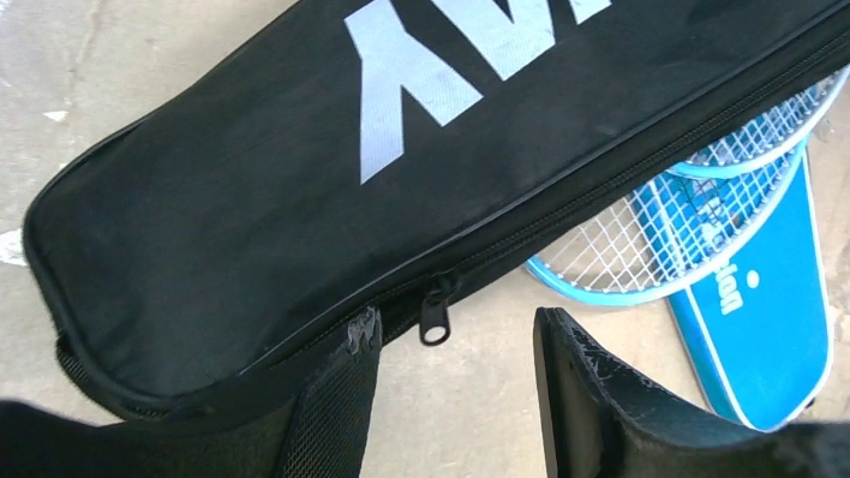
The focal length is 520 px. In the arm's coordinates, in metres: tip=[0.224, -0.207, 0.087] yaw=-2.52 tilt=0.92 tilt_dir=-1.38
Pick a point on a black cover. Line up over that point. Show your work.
Black cover: pixel (246, 220)
Where the gripper would land: (388, 288)
Gap right in the image ≈ -0.056 m
Gap up in the image ≈ 0.029 m
Image right, in the arm's axes = (cos(yaw), sin(yaw)) = (cos(-2.52), sin(-2.52)) = (-0.813, -0.582)
Image up, in the arm's axes = (-sin(yaw), cos(yaw)) = (0.582, -0.813)
Move = gap right × image right + gap up × image up = -0.056 × (-0.813, -0.582) + 0.029 × (0.582, -0.813) = (0.062, 0.009) m
Goal = tip + move = (0.224, -0.207) + (0.062, 0.009) = (0.286, -0.198) m
Distance to move = √(0.062² + 0.009²) = 0.063 m
Lined up already (within 0.02 m)? 0.063 ≥ 0.02, so no
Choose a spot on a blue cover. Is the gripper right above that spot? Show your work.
Blue cover: pixel (752, 316)
Where the gripper would land: (388, 288)
Gap right in the image ≈ 0.216 m
Gap up in the image ≈ -0.028 m
Image right, in the arm's axes = (cos(yaw), sin(yaw)) = (cos(-2.52), sin(-2.52)) = (-0.813, -0.582)
Image up, in the arm's axes = (-sin(yaw), cos(yaw)) = (0.582, -0.813)
Move = gap right × image right + gap up × image up = 0.216 × (-0.813, -0.582) + (-0.028) × (0.582, -0.813) = (-0.192, -0.103) m
Goal = tip + move = (0.224, -0.207) + (-0.192, -0.103) = (0.032, -0.310) m
Distance to move = √((-0.192)² + (-0.103)²) = 0.218 m
Lined up (within 0.02 m)? 0.218 ≥ 0.02, so no
